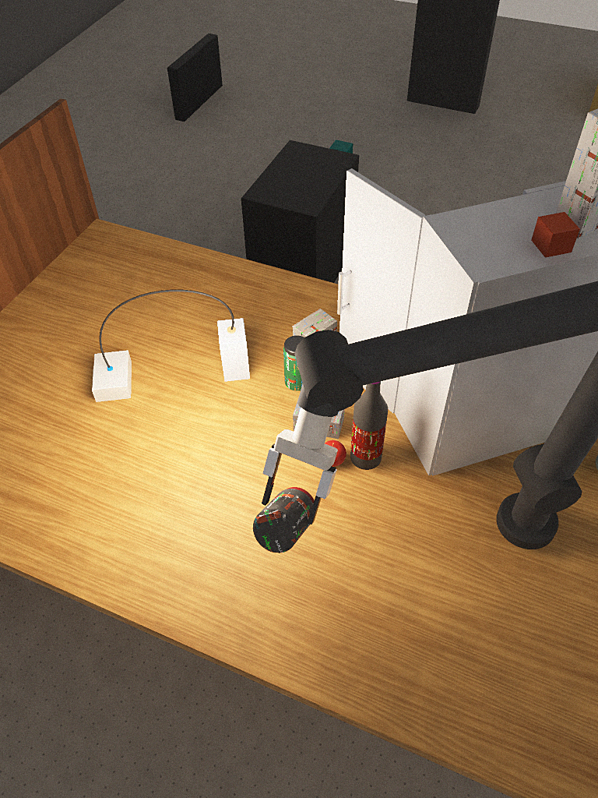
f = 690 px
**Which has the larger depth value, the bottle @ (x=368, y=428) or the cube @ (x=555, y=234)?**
the bottle

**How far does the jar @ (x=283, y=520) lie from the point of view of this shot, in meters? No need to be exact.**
roughly 1.2 m

